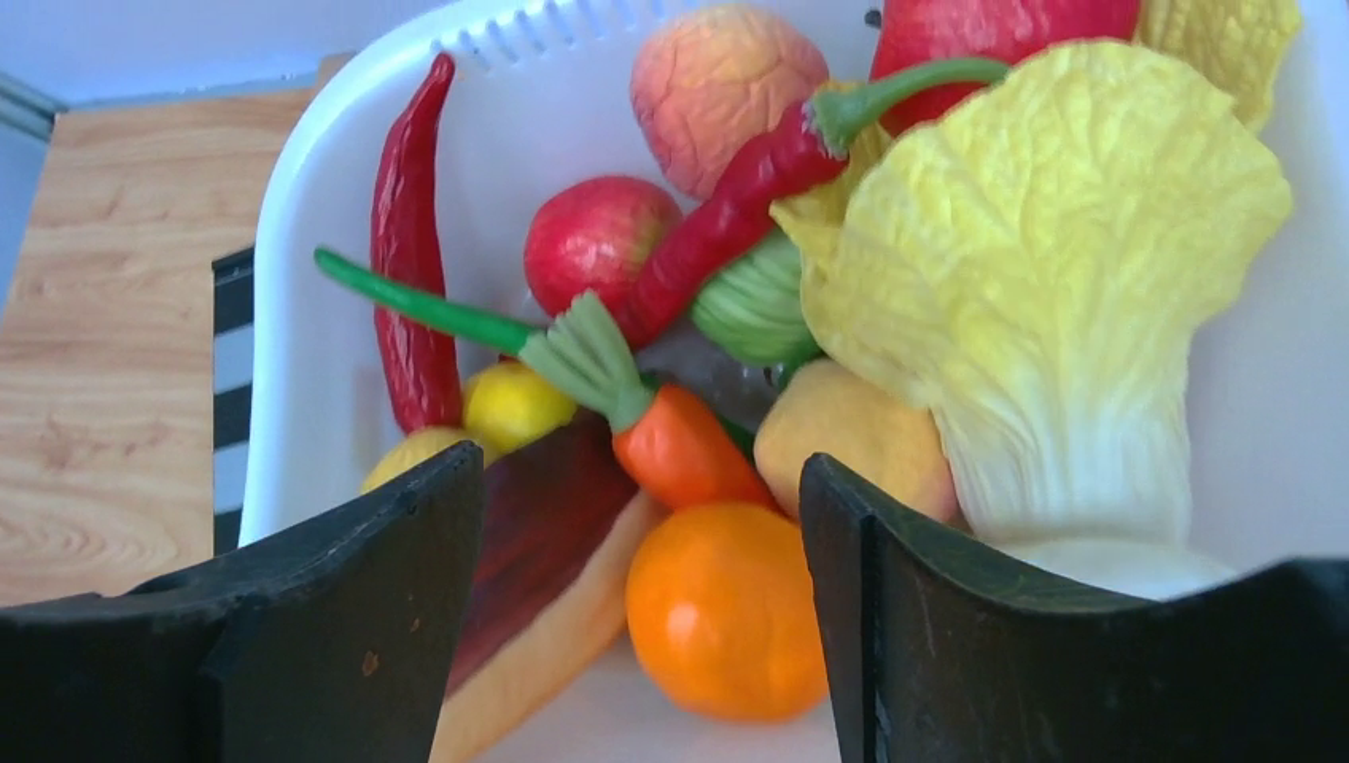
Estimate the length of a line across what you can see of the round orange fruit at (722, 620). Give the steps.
Actual size ≈ 6.9 cm
Opposite edges: (705, 506), (737, 718)
Size in pixels = sqrt((737 - 705)^2 + (718 - 506)^2) = 214 px
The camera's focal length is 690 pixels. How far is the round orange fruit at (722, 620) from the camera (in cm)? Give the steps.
Distance from the camera = focal length * actual size / size in pixels = 690 * 6.9 / 214 = 22.2 cm
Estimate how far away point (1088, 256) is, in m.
0.160
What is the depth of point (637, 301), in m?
0.273
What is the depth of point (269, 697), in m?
0.070
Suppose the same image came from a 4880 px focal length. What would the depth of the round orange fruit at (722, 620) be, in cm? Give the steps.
Distance from the camera = focal length * actual size / size in pixels = 4880 * 6.9 / 214 = 157.3 cm
